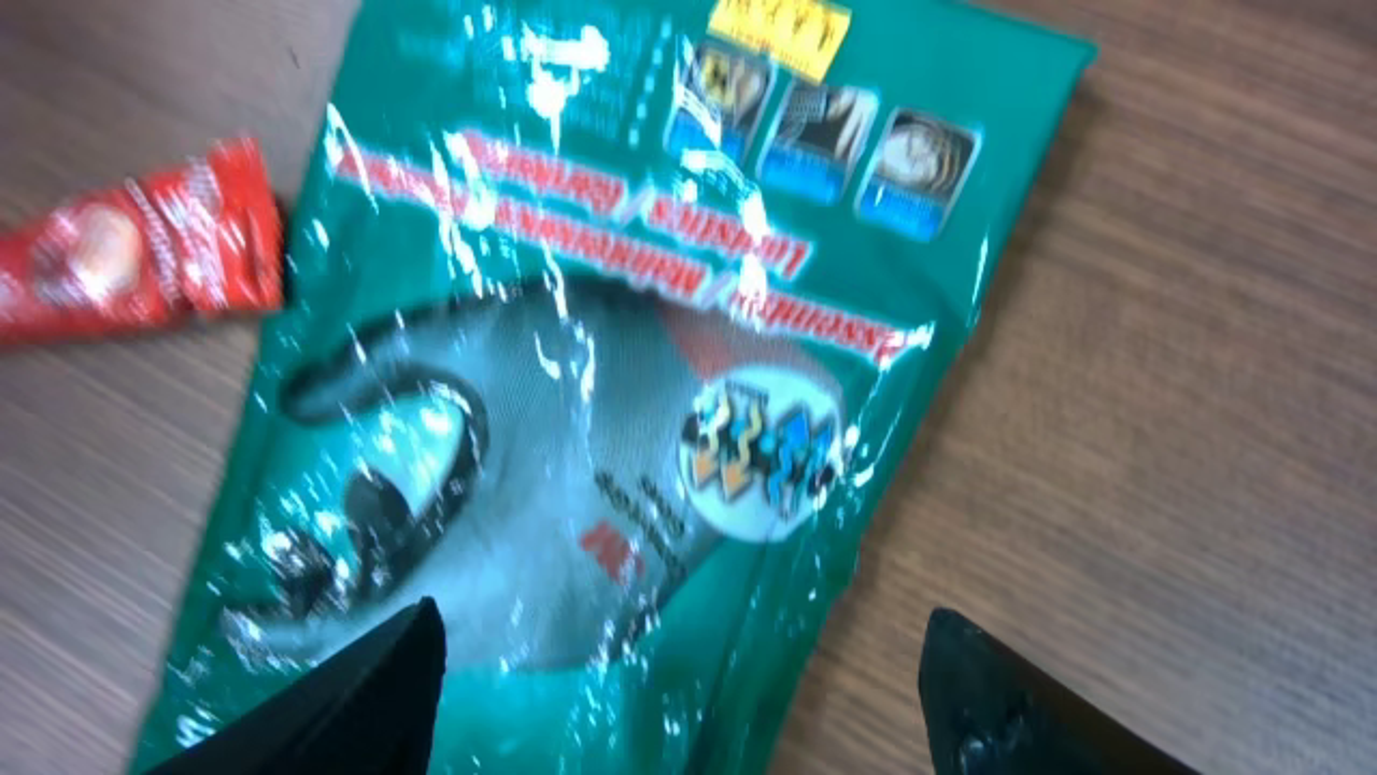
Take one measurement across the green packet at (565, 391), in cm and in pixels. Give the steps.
True size: about 12.3 cm
Opposite edges: (286, 310), (885, 485)
Size in the image = sqrt((885 - 286)^2 + (485 - 310)^2) = 624 px
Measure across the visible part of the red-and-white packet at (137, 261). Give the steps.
True size: about 3.2 cm
Opposite edges: (125, 184), (148, 329)
Size in the image = sqrt((148 - 125)^2 + (329 - 184)^2) = 147 px
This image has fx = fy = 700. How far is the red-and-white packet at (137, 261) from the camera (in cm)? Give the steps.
Distance = focal length * true size / size in the image = 700 * 3.2 / 147 = 15.2 cm
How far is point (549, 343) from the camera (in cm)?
13.1
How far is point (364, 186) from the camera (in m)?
0.137
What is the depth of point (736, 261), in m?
0.122
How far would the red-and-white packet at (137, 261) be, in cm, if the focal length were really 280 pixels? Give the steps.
Distance = focal length * true size / size in the image = 280 * 3.2 / 147 = 6.1 cm
